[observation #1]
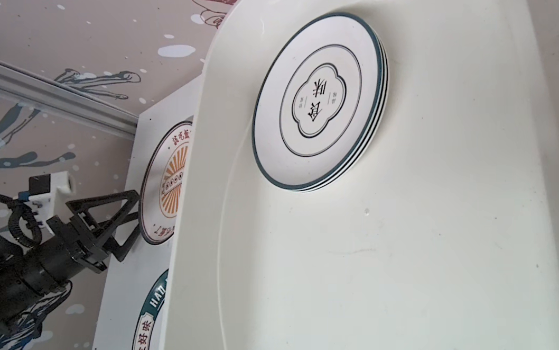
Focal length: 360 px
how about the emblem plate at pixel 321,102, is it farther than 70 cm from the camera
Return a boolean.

False

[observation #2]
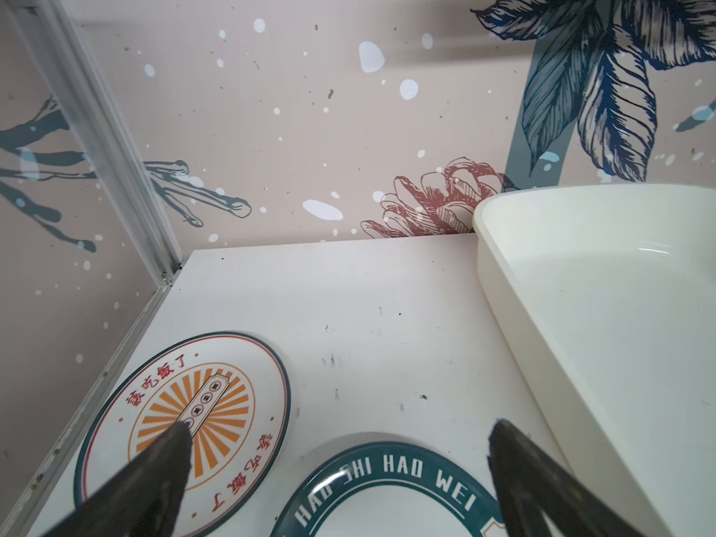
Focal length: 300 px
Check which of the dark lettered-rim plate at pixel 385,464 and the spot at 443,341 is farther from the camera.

The spot at 443,341.

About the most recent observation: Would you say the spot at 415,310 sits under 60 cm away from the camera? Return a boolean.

True

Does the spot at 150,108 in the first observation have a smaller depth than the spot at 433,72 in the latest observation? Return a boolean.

False

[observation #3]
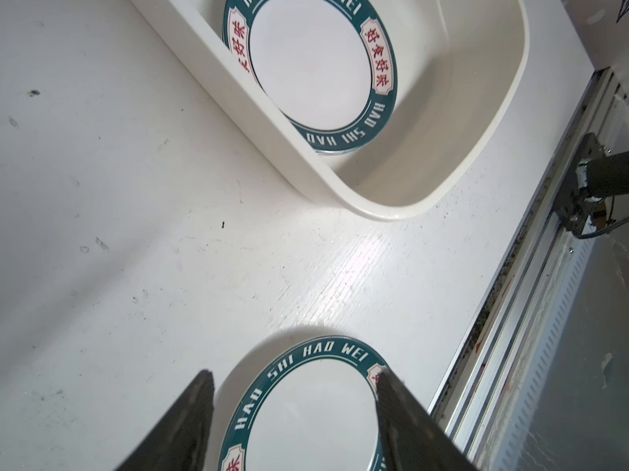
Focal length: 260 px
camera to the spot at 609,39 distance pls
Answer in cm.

About 58.8 cm.

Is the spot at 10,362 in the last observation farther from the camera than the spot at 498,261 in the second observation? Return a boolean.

False

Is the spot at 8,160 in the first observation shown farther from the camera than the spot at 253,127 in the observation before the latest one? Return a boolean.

True

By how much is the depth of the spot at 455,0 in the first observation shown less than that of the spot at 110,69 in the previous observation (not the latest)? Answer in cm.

5.2 cm.

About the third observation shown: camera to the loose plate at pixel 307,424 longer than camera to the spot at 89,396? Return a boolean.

True

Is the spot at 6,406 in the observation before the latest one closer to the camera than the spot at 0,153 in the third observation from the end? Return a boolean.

True

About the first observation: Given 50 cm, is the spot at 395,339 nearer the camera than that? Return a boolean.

True

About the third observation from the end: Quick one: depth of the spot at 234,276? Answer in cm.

About 39.0 cm.

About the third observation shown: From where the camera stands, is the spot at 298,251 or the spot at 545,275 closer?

The spot at 298,251.

